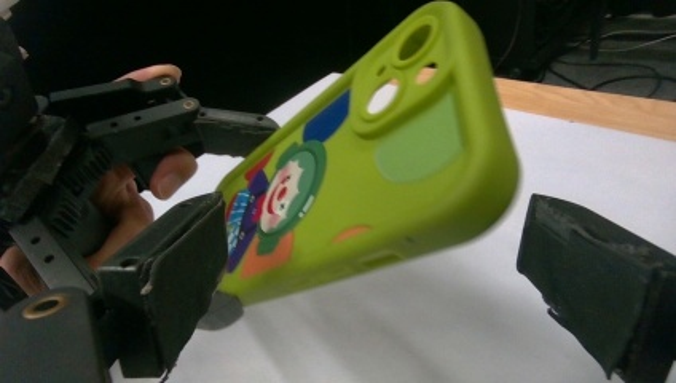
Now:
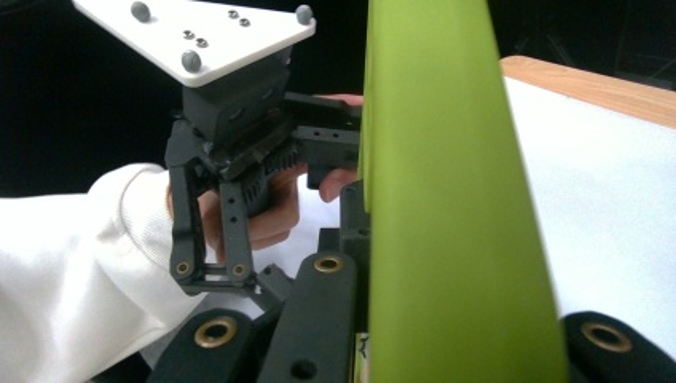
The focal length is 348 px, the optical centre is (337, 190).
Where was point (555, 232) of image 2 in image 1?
hidden
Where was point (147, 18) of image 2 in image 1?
out of view
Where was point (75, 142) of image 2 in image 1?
out of view
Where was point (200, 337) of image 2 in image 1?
on the gripper
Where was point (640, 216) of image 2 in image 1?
hidden
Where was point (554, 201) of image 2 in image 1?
hidden
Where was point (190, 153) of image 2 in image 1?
moved
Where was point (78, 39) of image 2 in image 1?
out of view
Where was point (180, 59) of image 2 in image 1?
out of view
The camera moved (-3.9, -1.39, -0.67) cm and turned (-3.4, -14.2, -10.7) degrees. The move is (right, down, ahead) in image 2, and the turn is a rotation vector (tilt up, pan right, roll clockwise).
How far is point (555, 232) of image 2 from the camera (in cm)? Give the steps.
Match in image 1: hidden, so can't triangulate
Depth ≈ 30.0 cm
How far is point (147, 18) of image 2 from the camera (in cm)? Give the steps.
Match in image 1: out of view, so can't triangulate
Depth ≈ 14.4 cm
